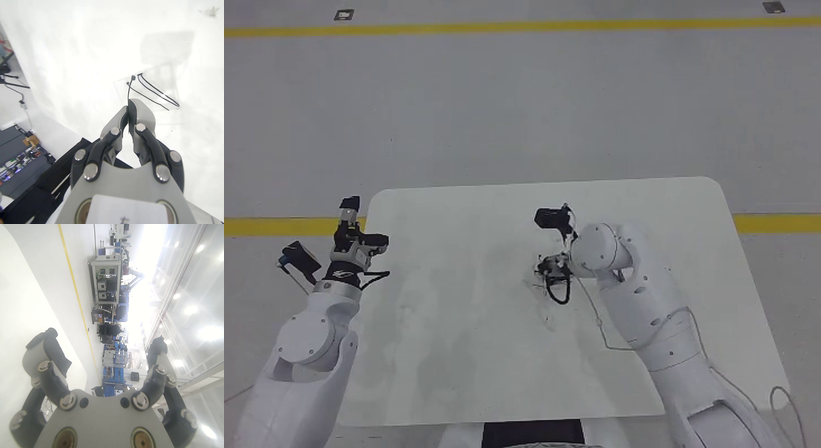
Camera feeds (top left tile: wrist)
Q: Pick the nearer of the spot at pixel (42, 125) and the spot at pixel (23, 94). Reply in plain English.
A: In the comparison between the spot at pixel (42, 125) and the spot at pixel (23, 94), the closer to the camera is the spot at pixel (23, 94).
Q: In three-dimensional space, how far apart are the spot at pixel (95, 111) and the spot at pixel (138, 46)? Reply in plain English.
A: A string stretched from the spot at pixel (95, 111) to the spot at pixel (138, 46) would measure 210mm.
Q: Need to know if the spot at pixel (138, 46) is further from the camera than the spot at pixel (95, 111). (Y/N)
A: N
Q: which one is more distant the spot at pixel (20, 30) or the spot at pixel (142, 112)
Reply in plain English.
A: Between the spot at pixel (142, 112) and the spot at pixel (20, 30), the one that lies farther from the camera is the spot at pixel (20, 30).
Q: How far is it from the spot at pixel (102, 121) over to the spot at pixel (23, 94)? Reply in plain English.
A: A straight line from the spot at pixel (102, 121) to the spot at pixel (23, 94) would be 3150mm long.
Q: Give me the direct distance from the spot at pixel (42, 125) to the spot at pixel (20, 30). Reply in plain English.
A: distance from the spot at pixel (42, 125) to the spot at pixel (20, 30) is roughly 3332mm
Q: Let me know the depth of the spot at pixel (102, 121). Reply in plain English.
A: The image puts the spot at pixel (102, 121) at a depth of 307mm.
